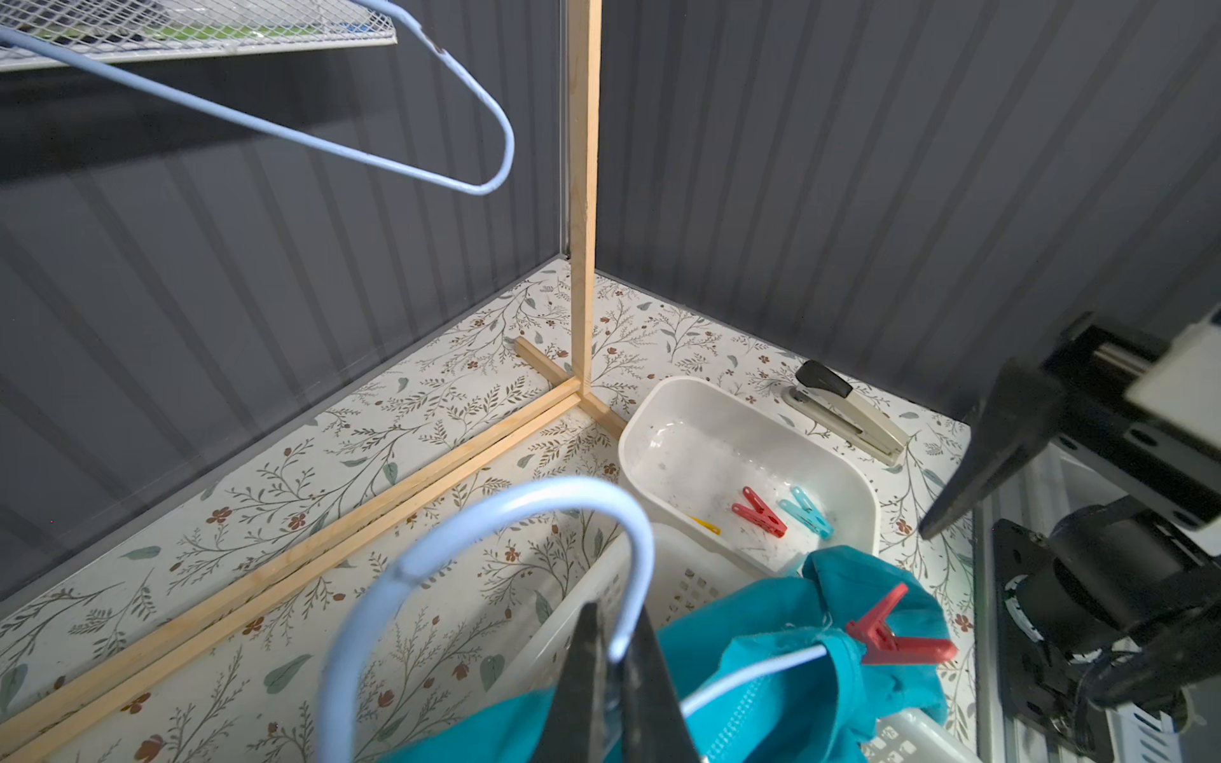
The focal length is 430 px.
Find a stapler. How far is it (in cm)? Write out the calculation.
Pixel: (824, 398)
Endpoints: (836, 433), (862, 395)
Span in the image = √((862 - 836)² + (433 - 395)²) = 46 px
Real span ≈ 5.6 cm
Depth = focal length · real span / span in the image = 430 · 5.6 / 46 = 52.3 cm
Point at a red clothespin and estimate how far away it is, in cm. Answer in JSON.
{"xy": [888, 650], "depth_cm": 19.1}
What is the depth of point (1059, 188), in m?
0.466
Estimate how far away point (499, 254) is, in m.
0.744
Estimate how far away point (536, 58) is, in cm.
64.2
